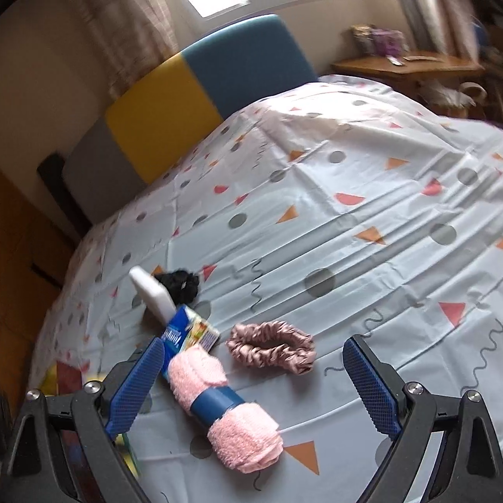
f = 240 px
Query: right or left: where does the pink satin scrunchie near (294, 353) have to go to get to the black scrunchie near (182, 283)?
A. right B. left
Result: B.
Query: Please say whether the pink satin scrunchie near (294, 353) is too wide for gripper fingers that open to 0.07 m.
A. No B. Yes
Result: A.
Query: Does the black scrunchie near (182, 283) need to move down or up in the image so that it reaches the pink towel near (245, 439)?
A. down B. up
Result: A.
Query: The black scrunchie near (182, 283) is the goal; which way does the pink towel near (245, 439) move relative to the camera: farther or closer?
A. farther B. closer
Result: A.
